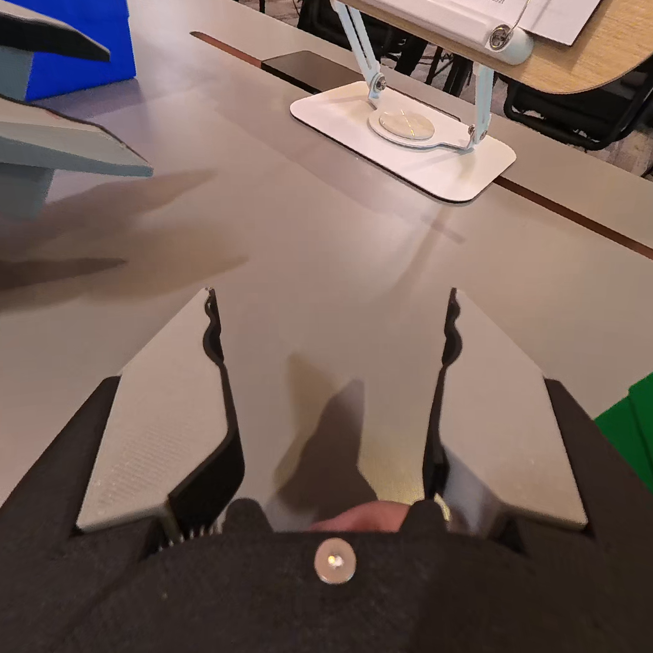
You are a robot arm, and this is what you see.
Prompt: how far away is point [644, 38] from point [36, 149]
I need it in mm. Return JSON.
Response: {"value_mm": 306}

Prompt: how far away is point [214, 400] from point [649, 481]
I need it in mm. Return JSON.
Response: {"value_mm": 165}

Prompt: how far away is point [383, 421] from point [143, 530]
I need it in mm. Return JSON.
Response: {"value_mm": 142}

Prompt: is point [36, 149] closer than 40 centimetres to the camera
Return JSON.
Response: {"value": true}

